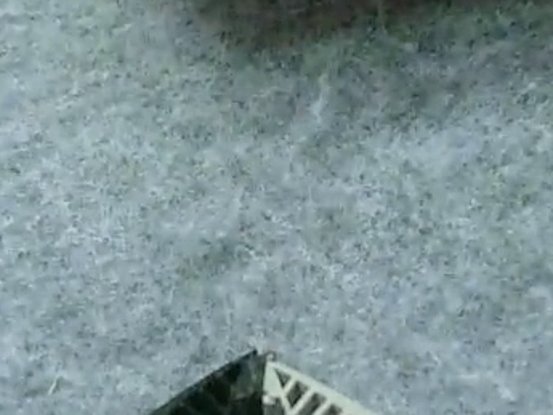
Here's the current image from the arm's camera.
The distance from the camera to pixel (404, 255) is 14.6 cm.
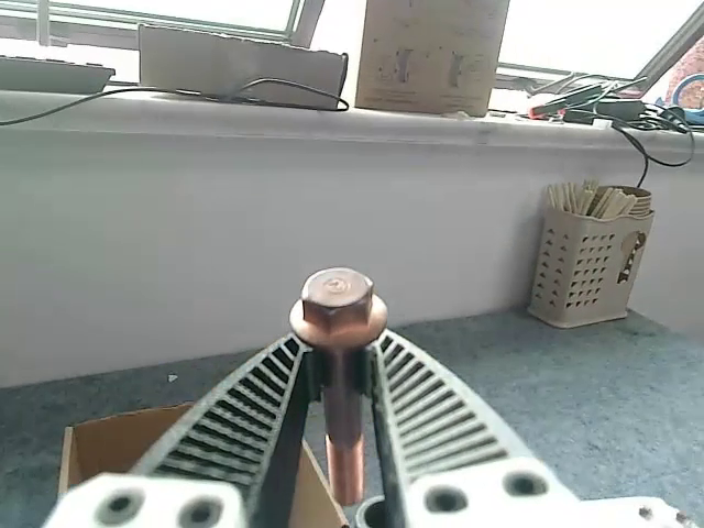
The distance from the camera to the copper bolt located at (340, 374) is 12.1 cm.
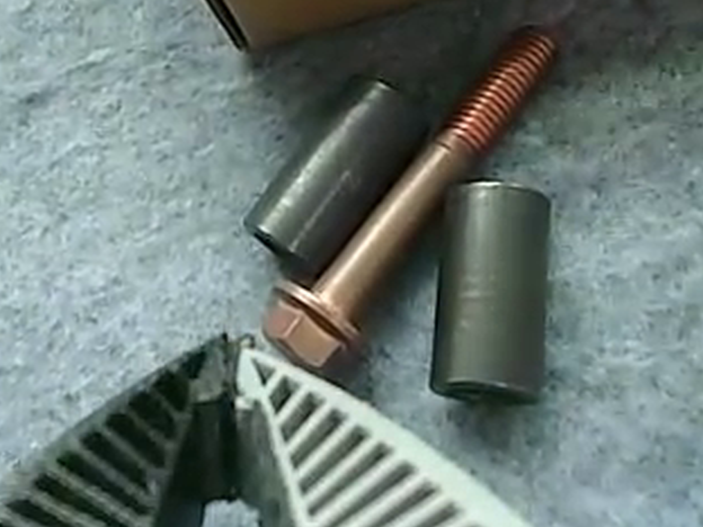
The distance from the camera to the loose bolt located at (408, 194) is 17.7 cm.
